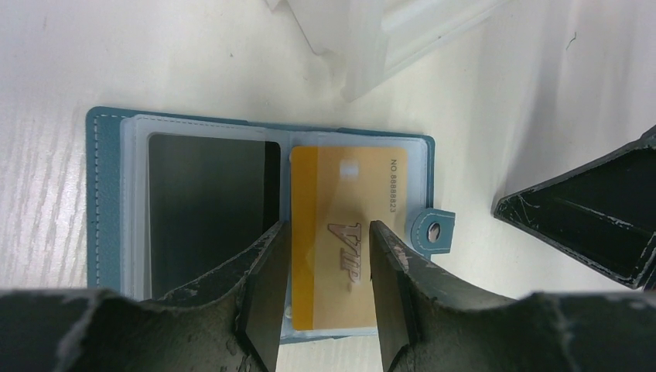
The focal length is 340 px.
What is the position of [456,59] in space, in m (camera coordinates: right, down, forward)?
(0.072, -0.075, 0.194)

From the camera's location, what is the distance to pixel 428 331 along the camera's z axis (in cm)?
5.9

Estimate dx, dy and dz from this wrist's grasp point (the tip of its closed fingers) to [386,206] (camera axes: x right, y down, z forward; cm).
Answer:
(2.8, -0.9, 1.6)

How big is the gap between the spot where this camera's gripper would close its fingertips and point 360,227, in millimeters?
18

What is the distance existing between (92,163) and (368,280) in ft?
0.413

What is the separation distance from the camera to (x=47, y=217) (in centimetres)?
12.0

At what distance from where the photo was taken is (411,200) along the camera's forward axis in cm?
17.7

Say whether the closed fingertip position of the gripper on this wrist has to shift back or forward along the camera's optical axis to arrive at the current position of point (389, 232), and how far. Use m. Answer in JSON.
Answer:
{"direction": "back", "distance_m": 0.025}

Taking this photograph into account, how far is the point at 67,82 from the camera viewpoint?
0.120 metres

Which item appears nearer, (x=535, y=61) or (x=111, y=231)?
(x=111, y=231)

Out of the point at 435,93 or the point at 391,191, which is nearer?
the point at 391,191

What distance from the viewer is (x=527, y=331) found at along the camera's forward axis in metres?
0.035

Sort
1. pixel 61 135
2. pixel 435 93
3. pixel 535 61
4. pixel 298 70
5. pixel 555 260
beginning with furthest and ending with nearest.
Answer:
pixel 555 260, pixel 535 61, pixel 435 93, pixel 298 70, pixel 61 135

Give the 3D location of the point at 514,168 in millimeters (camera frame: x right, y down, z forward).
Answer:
(120, -12, 220)

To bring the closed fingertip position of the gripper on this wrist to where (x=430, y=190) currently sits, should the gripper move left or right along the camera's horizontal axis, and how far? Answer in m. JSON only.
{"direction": "right", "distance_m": 0.057}

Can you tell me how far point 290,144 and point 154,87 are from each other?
0.060 m

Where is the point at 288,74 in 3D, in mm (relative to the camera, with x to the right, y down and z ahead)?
(-21, -52, 154)

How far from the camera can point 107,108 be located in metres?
0.125

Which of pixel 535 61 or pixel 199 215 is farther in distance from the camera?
pixel 535 61

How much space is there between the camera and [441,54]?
0.190m

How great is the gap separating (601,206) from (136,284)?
211 millimetres

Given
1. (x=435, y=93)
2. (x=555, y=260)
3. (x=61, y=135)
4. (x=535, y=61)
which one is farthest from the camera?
(x=555, y=260)

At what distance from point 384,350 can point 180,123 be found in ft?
0.376

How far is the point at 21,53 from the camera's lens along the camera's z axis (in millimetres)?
115

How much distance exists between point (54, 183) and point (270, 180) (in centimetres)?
7.9

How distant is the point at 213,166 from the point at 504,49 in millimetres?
191

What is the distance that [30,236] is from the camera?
0.118m
